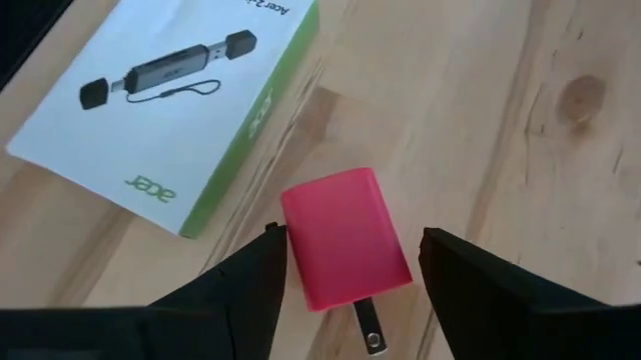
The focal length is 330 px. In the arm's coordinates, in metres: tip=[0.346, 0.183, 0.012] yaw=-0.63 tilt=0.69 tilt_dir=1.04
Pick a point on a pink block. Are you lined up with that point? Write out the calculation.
Pink block: pixel (346, 238)
Spot straight below the gripper: (357, 235)
Offset right in the picture ~ -0.003 m
Offset up in the picture ~ -0.002 m
Picture right, in the arm's axes = (cos(yaw), sin(yaw)) = (cos(-0.63), sin(-0.63)) = (0.808, -0.589)
Picture up, in the arm's axes = (-sin(yaw), cos(yaw)) = (0.589, 0.808)
Move = offset right * picture right + offset up * picture up = -0.003 * (0.808, -0.589) + (-0.002) * (0.589, 0.808) = (-0.004, 0.000) m
Target = tip + move = (0.346, 0.183) + (-0.004, 0.000) = (0.342, 0.183) m
Length of the move = sqrt((-0.004)**2 + 0.000**2) = 0.004 m
Lined up (within 0.02 m)? 0.004 < 0.02, so yes
